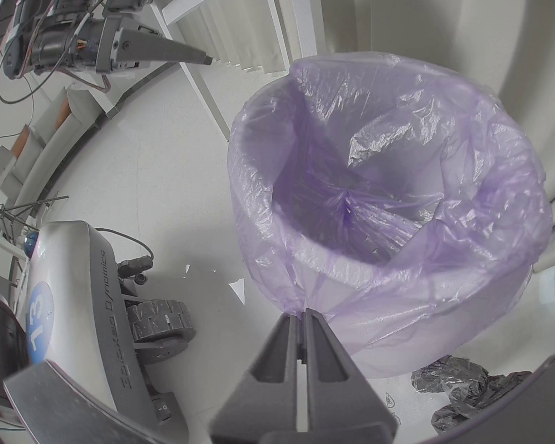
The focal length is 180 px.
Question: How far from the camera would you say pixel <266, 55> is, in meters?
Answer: 0.605 meters

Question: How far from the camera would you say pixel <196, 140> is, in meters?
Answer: 0.583 meters

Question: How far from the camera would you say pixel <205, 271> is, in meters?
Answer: 0.335 meters

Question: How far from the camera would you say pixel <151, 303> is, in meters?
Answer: 0.233 meters

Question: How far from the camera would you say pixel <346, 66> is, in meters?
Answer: 0.134 meters

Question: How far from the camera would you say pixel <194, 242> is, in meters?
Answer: 0.376 meters

